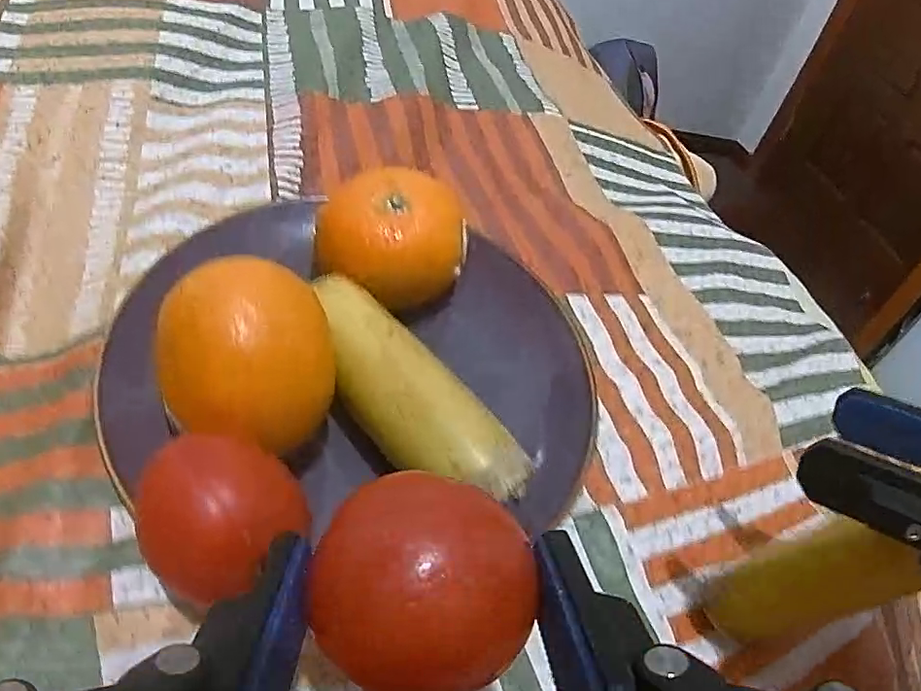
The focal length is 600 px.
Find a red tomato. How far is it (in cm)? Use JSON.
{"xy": [421, 568], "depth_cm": 9.7}
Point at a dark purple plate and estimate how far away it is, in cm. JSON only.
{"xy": [501, 331], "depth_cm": 25.7}
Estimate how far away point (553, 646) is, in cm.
9.7
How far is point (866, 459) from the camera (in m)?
0.124
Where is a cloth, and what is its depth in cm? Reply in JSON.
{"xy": [113, 129], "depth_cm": 28.0}
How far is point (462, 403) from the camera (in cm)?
19.5
